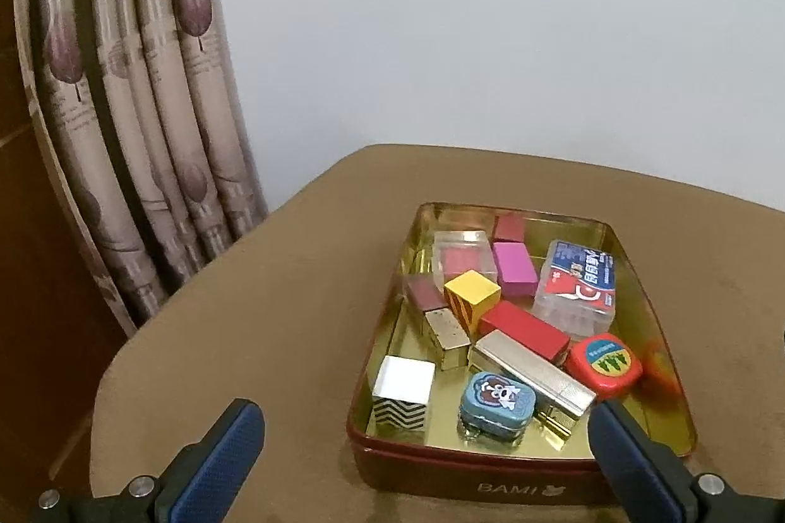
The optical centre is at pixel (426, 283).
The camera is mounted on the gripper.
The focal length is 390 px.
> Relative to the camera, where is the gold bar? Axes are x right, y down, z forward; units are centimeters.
(6.8, 5.2, 22.3)
